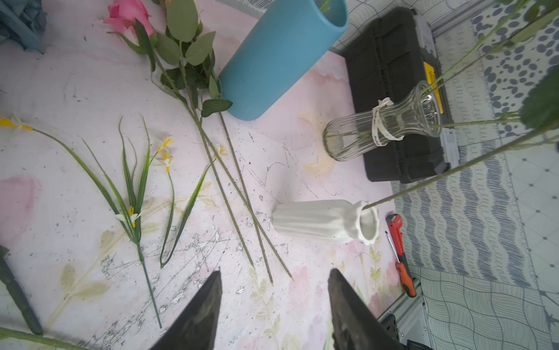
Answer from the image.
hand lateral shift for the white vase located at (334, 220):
Right 78 millimeters.
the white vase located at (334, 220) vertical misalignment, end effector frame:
Down 83 millimeters.
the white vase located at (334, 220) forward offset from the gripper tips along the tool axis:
138 millimeters.
